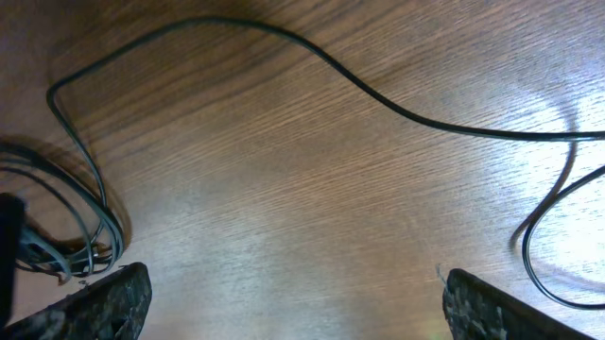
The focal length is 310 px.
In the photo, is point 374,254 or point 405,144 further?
point 374,254

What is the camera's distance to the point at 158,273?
0.28 metres

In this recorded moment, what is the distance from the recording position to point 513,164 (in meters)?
0.17

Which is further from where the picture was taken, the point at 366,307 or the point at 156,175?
the point at 366,307

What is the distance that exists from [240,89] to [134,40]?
0.223 ft

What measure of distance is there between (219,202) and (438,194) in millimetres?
150

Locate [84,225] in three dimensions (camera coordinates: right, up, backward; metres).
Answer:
(-0.192, -0.050, -0.272)

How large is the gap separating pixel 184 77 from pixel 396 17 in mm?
123

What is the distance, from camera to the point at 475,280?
0.267 ft

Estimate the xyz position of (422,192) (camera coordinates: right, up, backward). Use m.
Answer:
(0.076, -0.015, -0.191)

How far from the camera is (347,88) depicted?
0.17 m

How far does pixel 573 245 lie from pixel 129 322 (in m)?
0.24

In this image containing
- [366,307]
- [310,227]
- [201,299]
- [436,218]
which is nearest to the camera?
[436,218]

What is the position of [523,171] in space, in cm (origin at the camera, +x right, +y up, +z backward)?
(12.7, -0.1, -17.2)

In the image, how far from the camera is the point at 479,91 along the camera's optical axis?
156 millimetres

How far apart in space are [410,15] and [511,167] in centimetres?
10.3

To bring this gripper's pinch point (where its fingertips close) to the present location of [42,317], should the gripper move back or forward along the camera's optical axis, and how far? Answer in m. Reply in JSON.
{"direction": "back", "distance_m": 0.034}

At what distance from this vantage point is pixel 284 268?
0.818 feet

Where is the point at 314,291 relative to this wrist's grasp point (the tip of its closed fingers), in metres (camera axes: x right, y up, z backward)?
(0.012, -0.067, -0.160)

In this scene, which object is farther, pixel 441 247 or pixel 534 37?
pixel 441 247

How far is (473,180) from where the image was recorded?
18.1 cm

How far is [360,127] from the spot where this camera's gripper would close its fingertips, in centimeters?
10.8

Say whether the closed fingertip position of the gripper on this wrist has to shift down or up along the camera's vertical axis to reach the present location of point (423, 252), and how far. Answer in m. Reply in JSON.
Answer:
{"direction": "down", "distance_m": 0.024}

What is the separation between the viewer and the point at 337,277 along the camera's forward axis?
0.794 feet

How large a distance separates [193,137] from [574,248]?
253 mm

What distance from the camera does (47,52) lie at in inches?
7.60

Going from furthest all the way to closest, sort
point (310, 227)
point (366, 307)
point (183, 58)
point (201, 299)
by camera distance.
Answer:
1. point (201, 299)
2. point (366, 307)
3. point (310, 227)
4. point (183, 58)
